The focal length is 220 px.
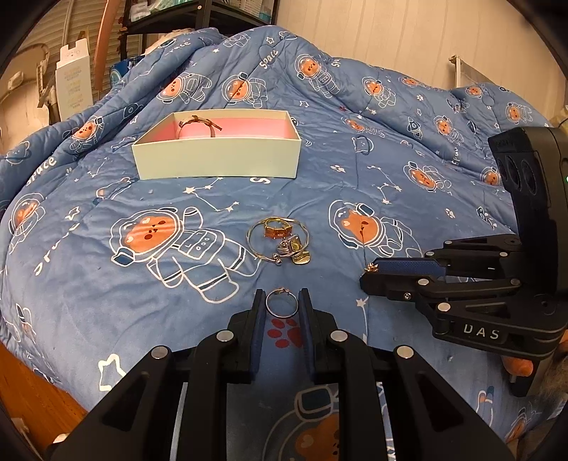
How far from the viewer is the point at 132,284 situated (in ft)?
0.40

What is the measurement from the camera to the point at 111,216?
0.541ft

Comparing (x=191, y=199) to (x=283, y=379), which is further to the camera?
(x=191, y=199)

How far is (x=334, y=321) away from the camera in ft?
0.31

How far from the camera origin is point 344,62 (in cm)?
46.0

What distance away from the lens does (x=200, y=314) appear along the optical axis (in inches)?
4.63

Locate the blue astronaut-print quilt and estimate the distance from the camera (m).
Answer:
[355, 170], 0.300 m

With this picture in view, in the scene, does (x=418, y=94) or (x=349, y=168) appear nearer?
(x=349, y=168)

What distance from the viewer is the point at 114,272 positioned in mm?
124

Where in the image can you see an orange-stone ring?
[279,232]

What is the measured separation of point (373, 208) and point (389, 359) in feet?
0.66

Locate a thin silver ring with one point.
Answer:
(280, 306)

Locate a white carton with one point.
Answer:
(73, 83)

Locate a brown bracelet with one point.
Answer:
(198, 123)

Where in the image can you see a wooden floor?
[35, 390]

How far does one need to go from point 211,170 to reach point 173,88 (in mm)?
279

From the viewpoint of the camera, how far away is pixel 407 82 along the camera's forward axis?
0.48 metres

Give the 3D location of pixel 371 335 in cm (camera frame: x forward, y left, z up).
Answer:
(12.3, -5.7, -6.3)

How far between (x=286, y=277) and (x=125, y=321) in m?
0.11

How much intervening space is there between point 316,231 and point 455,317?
0.448 feet

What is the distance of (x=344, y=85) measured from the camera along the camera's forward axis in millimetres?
445

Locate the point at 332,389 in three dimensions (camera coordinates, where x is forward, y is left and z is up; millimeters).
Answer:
(95, -26, -81)

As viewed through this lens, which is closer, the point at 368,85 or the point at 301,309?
the point at 301,309
